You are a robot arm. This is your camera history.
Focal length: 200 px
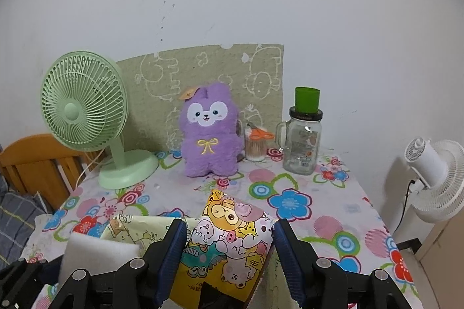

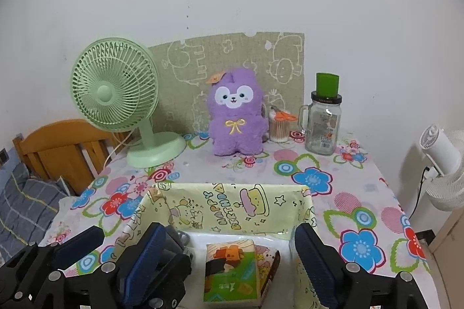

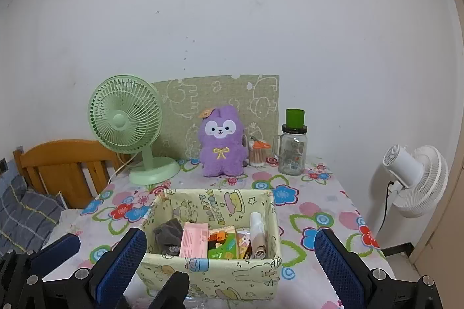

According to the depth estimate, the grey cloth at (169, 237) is 27.7 cm from the camera.
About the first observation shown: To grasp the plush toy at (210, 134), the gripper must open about 11.9 cm.
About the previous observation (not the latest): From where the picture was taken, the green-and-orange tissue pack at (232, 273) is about 18.4 cm away.
